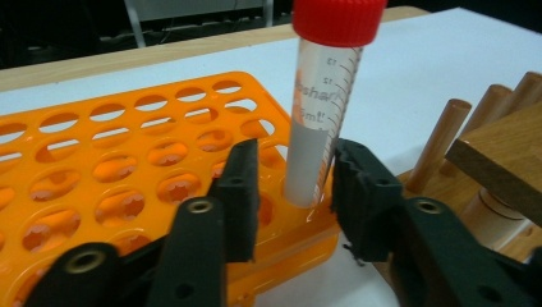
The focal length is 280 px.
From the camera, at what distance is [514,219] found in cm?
8.7

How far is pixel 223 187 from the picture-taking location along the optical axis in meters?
0.071

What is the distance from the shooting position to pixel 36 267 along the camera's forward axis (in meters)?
0.088

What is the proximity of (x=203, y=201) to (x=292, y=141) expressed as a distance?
30 millimetres

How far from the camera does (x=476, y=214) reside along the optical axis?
0.096 m

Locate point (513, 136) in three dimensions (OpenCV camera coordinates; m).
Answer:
(0.075, -0.005, 0.084)

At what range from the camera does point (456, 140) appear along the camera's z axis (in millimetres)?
84

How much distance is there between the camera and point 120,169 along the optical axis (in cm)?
12.1

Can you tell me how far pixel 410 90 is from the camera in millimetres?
272

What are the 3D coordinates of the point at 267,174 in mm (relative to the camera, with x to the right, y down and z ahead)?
(-1, 9, 118)

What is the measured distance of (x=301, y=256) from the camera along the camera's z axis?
0.117 m

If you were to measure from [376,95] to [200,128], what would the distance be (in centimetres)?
18.7

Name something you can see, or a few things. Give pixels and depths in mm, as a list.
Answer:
- orange rack [129,146]: 129 mm
- red-capped tube [322,128]: 75 mm

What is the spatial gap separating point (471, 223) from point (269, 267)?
7.6 centimetres

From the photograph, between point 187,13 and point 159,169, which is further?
point 187,13

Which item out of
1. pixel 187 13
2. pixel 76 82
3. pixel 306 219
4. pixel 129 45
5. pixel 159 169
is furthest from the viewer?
pixel 129 45

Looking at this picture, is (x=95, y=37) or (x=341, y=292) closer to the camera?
(x=341, y=292)

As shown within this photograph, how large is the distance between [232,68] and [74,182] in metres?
0.205
